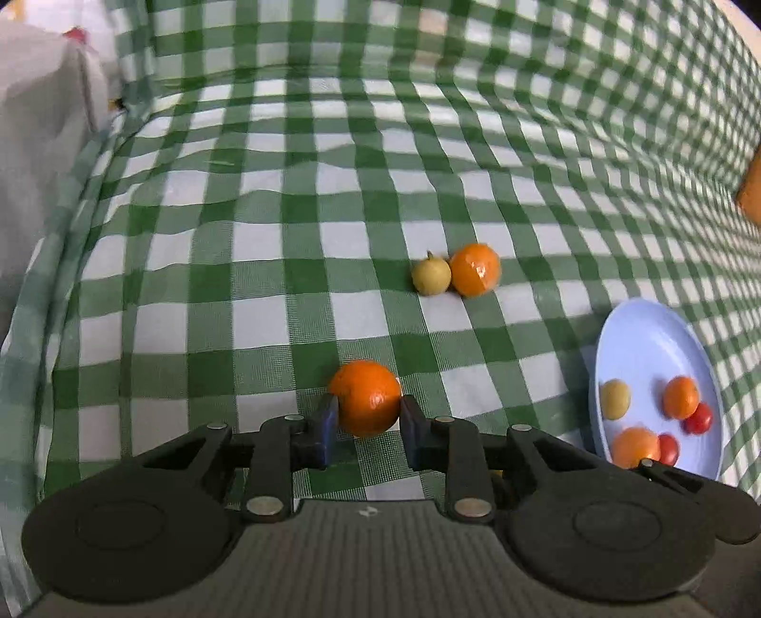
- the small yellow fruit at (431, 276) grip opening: 3 centimetres
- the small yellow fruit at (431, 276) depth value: 23 centimetres
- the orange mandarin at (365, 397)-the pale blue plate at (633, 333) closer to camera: the orange mandarin
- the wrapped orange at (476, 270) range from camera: 23 centimetres
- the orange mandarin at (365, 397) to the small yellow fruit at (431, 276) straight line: 11 centimetres
